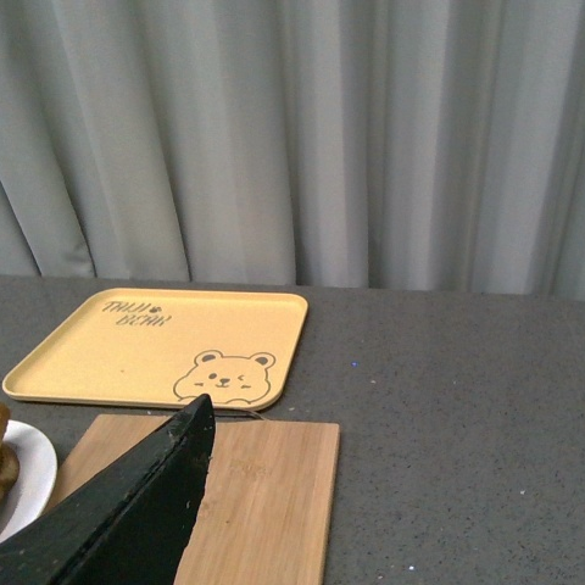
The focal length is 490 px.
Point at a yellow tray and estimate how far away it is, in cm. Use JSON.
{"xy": [137, 346], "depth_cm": 60.2}
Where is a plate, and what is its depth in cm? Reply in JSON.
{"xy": [26, 500], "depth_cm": 39.1}
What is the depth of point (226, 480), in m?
0.412
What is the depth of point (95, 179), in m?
0.674
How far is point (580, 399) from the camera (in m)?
0.520
